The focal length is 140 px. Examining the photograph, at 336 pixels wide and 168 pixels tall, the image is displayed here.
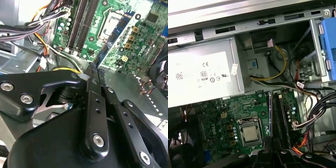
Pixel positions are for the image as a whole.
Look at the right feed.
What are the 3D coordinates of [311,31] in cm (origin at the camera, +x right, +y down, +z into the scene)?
(8.1, -7.1, 18.8)

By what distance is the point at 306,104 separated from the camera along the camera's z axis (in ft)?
1.11

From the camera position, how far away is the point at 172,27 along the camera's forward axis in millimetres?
188

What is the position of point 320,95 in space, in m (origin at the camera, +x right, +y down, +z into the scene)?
(0.139, 0.024, 0.283)

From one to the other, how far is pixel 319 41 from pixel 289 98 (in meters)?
0.17

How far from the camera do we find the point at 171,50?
0.682 feet

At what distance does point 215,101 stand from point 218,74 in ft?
0.53

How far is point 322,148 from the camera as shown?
30.2 centimetres

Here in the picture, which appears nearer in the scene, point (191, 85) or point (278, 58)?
point (191, 85)

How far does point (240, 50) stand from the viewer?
0.23 meters

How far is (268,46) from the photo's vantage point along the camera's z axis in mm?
202

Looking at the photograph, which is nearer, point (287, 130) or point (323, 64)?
point (323, 64)

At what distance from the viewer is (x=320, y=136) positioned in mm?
330

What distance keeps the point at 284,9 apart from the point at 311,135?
0.23 metres

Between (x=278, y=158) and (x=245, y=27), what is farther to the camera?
(x=245, y=27)

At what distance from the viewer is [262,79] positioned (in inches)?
12.39
